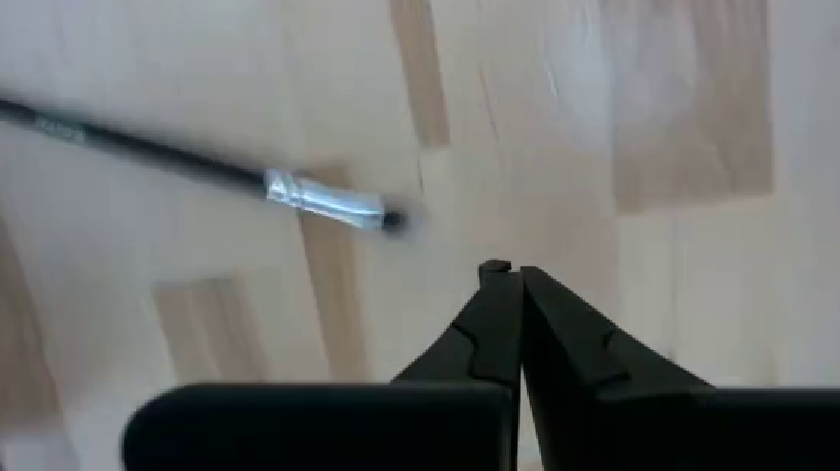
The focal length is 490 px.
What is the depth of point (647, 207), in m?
0.135
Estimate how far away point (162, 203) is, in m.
0.125
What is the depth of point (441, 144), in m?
0.127
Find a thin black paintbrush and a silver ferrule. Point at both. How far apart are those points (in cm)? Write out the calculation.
Thin black paintbrush: at (274, 184), depth ≈ 12.6 cm
Silver ferrule: at (345, 206), depth ≈ 12.9 cm
Gap in the image plane ≈ 1.9 cm
Depth gap = 12.9 - 12.6 = 0.3 cm
Total distance = √(gap in the image plane² + depth gap²) = √(1.9² + 0.3²) = 1.9 cm
